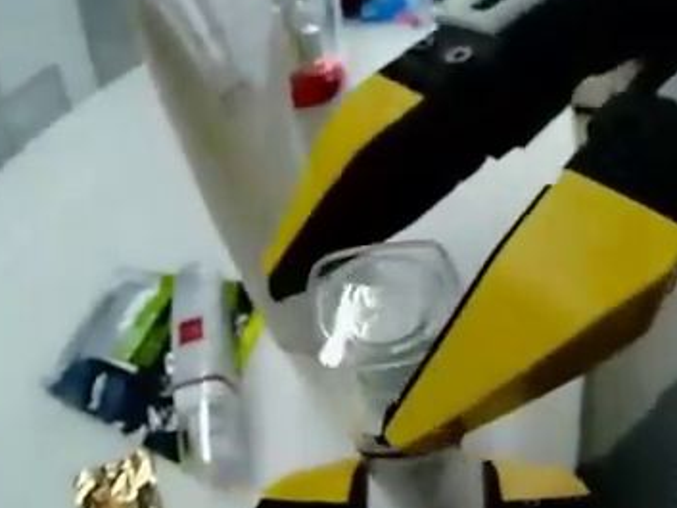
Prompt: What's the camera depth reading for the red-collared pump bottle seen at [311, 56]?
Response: 5.6 inches

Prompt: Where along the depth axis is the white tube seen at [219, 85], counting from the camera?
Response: 3.8 inches

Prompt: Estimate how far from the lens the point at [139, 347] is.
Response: 9.0 inches

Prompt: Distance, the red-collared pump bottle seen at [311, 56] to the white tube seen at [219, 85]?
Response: 2.3 inches

